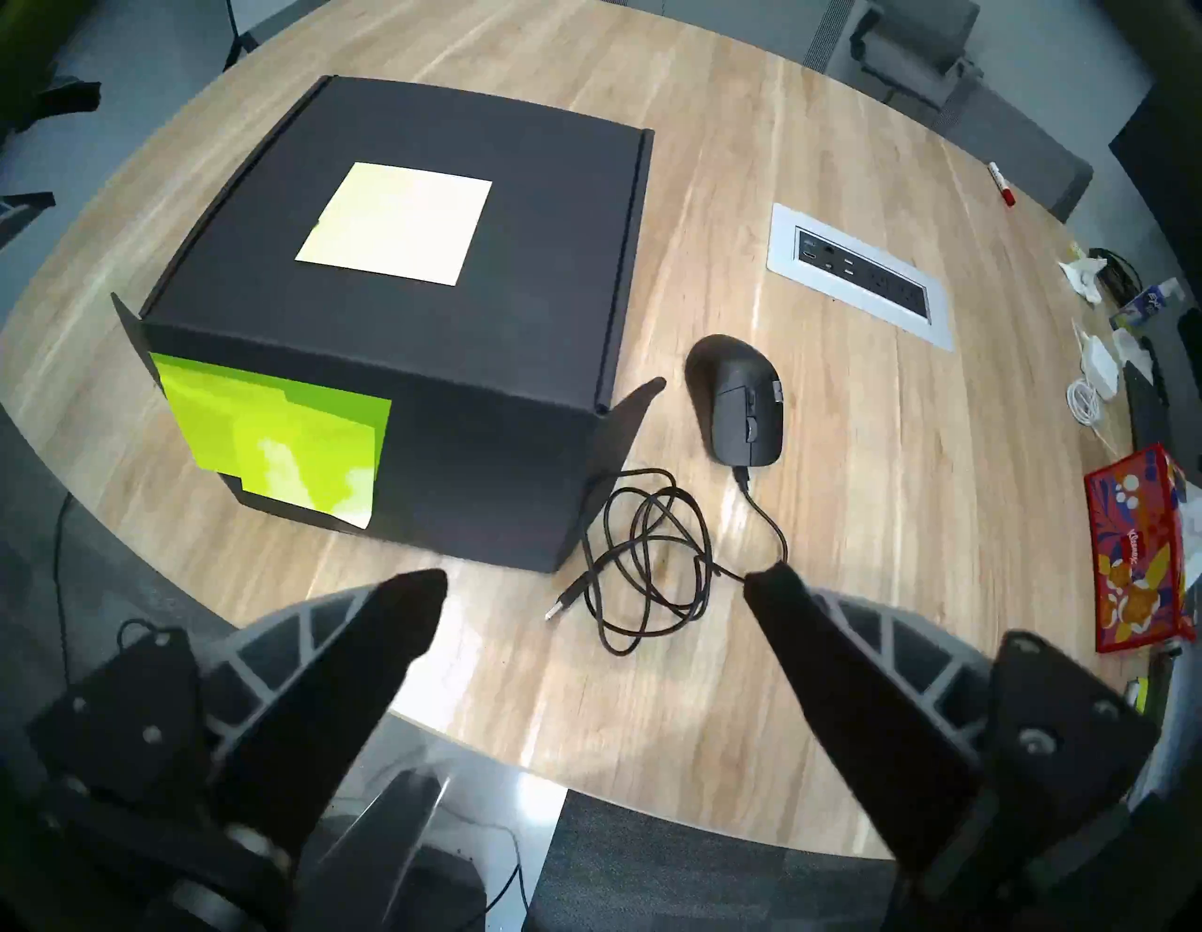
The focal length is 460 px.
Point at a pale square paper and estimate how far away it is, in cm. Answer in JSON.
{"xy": [390, 221], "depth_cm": 21.0}
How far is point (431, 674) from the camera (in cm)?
27.6
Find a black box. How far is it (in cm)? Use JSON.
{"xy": [494, 367], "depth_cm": 19.0}
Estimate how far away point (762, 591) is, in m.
0.101
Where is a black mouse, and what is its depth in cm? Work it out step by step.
Pixel: (732, 383)
Edges: (695, 413), (781, 387)
Span in pixels = sqrt((781 - 695)**2 + (413 - 387)**2) = 90 px
True span ~ 6.9 cm
Depth = focal length * true span / span in pixels = 460 * 6.9 / 90 = 35.3 cm
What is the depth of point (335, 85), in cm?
24.7
